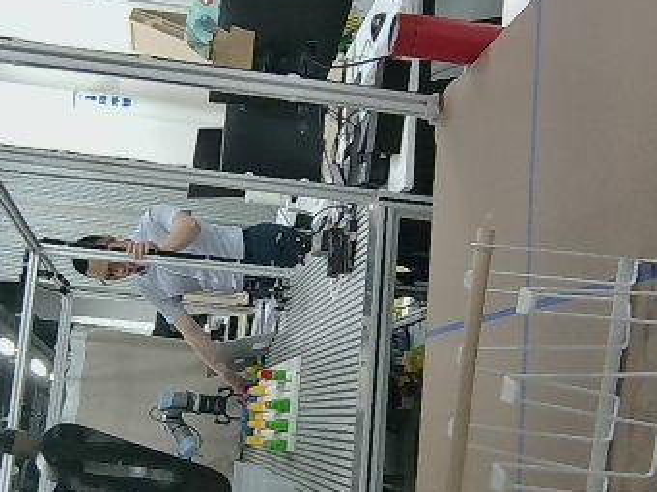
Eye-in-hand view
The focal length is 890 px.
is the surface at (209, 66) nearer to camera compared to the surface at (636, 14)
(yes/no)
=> No.
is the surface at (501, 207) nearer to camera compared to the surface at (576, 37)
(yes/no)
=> No.
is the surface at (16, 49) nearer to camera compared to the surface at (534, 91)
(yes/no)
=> No.
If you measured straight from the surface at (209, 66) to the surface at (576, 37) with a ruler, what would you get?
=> 618 mm or so.
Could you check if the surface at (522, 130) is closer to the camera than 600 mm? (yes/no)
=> No.
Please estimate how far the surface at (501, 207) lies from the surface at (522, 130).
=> It comes to 109 mm.
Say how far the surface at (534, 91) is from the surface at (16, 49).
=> Straight line: 789 mm.
